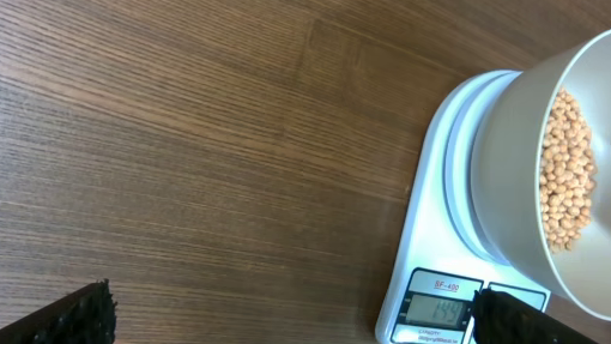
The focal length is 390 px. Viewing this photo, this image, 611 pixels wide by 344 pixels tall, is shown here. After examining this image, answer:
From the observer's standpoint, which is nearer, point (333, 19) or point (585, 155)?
point (333, 19)

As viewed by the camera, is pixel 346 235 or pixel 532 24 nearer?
pixel 346 235

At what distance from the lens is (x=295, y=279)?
0.25 m

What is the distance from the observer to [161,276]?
220mm

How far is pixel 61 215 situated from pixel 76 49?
8.6cm

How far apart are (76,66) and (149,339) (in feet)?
0.51

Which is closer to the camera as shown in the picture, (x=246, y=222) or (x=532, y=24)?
(x=246, y=222)

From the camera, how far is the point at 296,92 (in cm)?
24.8

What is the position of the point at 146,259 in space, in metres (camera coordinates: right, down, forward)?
(-0.089, 0.049, 0.217)

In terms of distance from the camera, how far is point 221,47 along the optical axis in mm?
229

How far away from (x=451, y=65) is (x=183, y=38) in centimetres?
19.5

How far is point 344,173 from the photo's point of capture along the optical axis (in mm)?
263

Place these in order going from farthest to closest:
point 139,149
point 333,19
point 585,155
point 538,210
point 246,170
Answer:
point 585,155, point 333,19, point 246,170, point 139,149, point 538,210

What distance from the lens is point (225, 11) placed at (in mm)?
230

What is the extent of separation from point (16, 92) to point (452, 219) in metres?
0.27

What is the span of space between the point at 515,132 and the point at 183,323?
21.2 cm

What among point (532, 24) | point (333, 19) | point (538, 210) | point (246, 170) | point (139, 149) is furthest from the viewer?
point (532, 24)

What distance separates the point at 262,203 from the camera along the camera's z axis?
241mm

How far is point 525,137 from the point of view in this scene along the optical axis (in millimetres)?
195

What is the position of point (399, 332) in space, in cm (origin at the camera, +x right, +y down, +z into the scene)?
(6.4, 10.9, 26.3)

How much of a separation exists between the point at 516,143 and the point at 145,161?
0.20 meters

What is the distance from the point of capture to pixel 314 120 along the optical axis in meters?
0.25

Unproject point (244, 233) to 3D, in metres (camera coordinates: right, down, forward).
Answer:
(-0.037, 0.037, 0.238)
